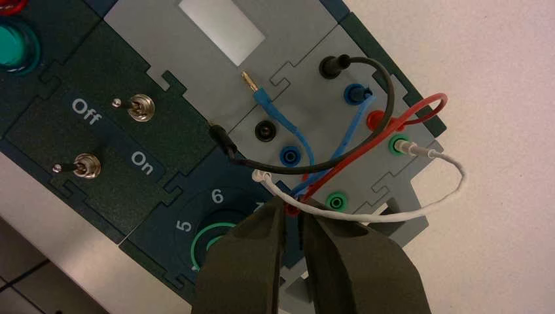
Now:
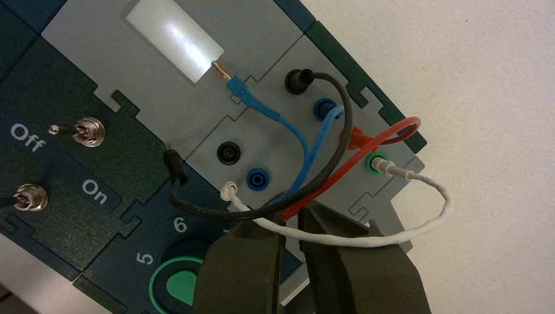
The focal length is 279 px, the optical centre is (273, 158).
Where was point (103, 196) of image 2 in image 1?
[149, 167]
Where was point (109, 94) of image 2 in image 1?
[160, 74]
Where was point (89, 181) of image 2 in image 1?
[138, 153]
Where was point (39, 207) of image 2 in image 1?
[93, 175]
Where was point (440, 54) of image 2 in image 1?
[459, 48]
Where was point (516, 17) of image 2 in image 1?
[535, 13]
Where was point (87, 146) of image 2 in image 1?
[138, 121]
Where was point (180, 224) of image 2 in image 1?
[218, 196]
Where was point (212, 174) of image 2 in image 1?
[249, 151]
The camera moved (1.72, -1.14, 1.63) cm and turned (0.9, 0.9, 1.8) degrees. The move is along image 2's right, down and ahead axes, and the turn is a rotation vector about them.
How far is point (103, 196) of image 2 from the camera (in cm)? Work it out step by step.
Match in image 1: (149, 167)
Lens distortion: small
Without the rotation = (149, 167) rotated by (-0.9, -0.9, -1.8) degrees = (144, 175)
Shift in x = 144 − 103 = 41 px
Pixels from centre = 144 − 273 = -129 px
Depth = (focal length × move right − pixels from centre × move ahead) ÷ shift = (279 × 1.72 − (-129) × 1.63) ÷ 41 = (479.88 − (-210.27)) ÷ 41 = 690.15 ÷ 41 = 16.8 cm
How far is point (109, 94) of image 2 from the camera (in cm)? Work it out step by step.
Match in image 1: (160, 74)
Lens distortion: small
Without the rotation = (160, 74) rotated by (-0.9, -0.9, -1.8) degrees = (153, 82)
Shift in x = 153 − 109 = 44 px
Pixels from centre = 153 − 273 = -120 px
Depth = (focal length × move right − pixels from centre × move ahead) ÷ shift = (279 × 1.72 − (-120) × 1.63) ÷ 44 = (479.88 − (-195.6)) ÷ 44 = 675.48 ÷ 44 = 15.4 cm
